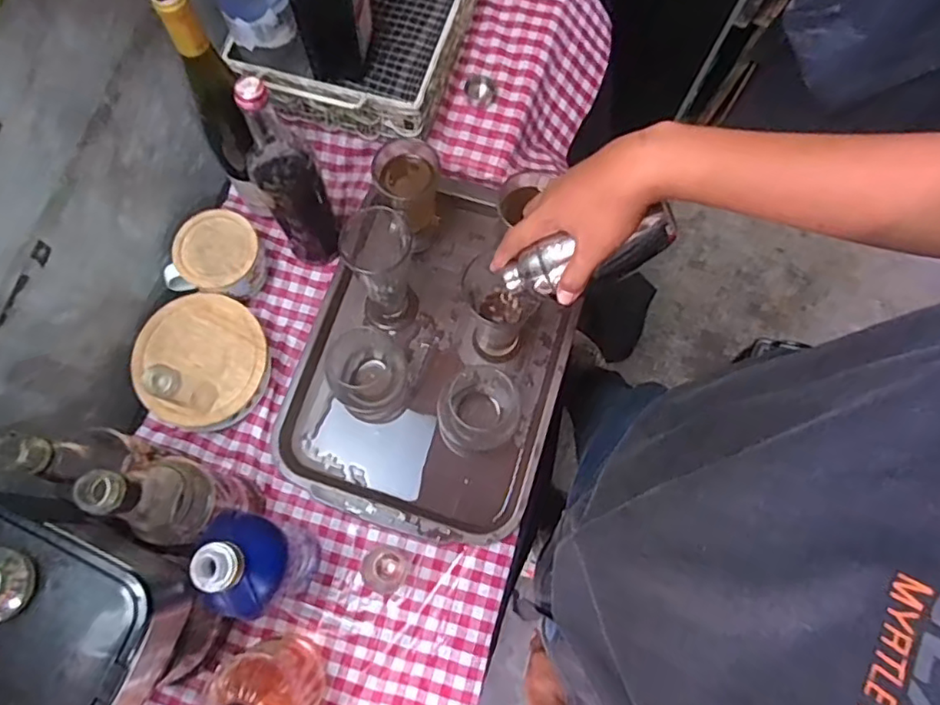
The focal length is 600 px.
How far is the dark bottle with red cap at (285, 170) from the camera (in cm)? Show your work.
Edges: (235, 84), (336, 257)
Physical span ≈ 21.3 cm
Apparent span = √((336 - 235)² + (257 - 84)²) = 200 px
Distance from the camera = focal length × physical span / apparent span = 600 × 21.3 / 200 = 63.9 cm
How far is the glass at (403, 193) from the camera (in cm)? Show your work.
Edges: (416, 139), (416, 250)
Physical span ≈ 13.1 cm
Apparent span = 250 - 139 = 111 px
Distance from the camera = focal length × physical span / apparent span = 600 × 13.1 / 111 = 70.8 cm
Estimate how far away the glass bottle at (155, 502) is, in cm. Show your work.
Edges: (85, 514), (246, 482)
Physical span ≈ 15.2 cm
Apparent span = √((246 - 85)² + (514 - 482)²) = 164 px
Distance from the camera = focal length × physical span / apparent span = 600 × 15.2 / 164 = 55.6 cm
